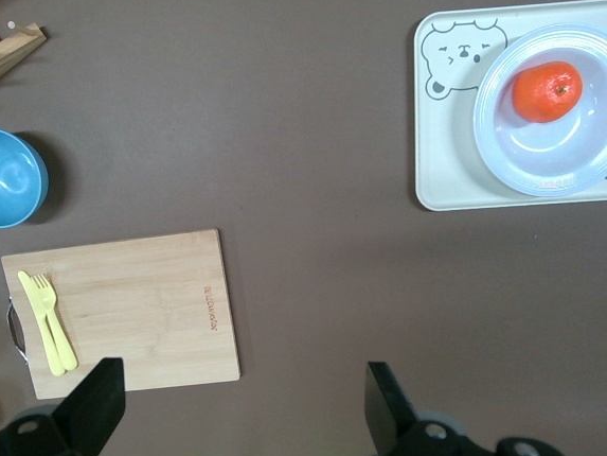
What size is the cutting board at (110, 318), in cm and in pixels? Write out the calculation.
Actual size ≈ 32.3 cm
Opposite edges: (23, 329), (228, 304)
Apparent size = √((228 - 23)² + (329 - 304)²) = 207 px
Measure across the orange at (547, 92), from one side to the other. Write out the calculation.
Actual size ≈ 7.3 cm
Opposite edges: (538, 65), (556, 119)
Apparent size = √((556 - 538)² + (119 - 65)²) = 57 px
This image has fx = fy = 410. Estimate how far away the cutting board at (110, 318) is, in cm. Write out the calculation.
Depth = focal length · actual size / apparent size = 410 · 32.3 / 207 = 64.0 cm
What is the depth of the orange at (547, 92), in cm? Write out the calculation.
Depth = focal length · actual size / apparent size = 410 · 7.3 / 57 = 52.5 cm
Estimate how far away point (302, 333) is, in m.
0.63
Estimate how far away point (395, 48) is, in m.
0.56
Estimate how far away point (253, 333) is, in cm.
63.4
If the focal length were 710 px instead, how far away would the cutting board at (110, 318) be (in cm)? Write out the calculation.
Depth = focal length · actual size / apparent size = 710 · 32.3 / 207 = 110.8 cm
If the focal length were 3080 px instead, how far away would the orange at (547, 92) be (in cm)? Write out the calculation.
Depth = focal length · actual size / apparent size = 3080 · 7.3 / 57 = 394.5 cm
